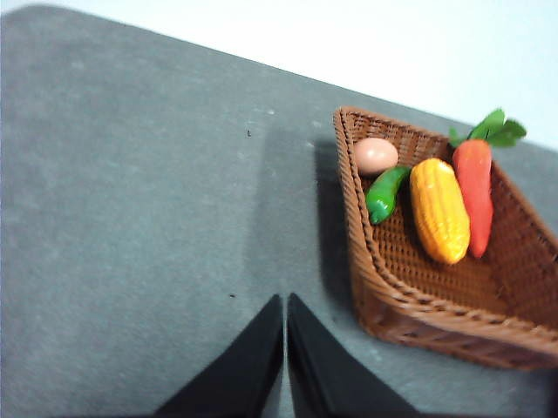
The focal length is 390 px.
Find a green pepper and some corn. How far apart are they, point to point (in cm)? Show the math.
Green pepper: pixel (383, 194), depth ≈ 36.0 cm
Corn: pixel (439, 209), depth ≈ 34.7 cm
Offset across the image ≈ 4.8 cm
Depth offset = 36.0 - 34.7 = 1.3 cm
Straight-line distance = √(offset across the image² + depth offset²) = √(4.8² + 1.3²) = 5.0 cm
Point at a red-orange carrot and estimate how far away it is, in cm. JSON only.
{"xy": [474, 196], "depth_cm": 40.2}
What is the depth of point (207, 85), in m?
0.545
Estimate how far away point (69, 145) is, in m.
0.350
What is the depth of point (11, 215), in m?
0.271
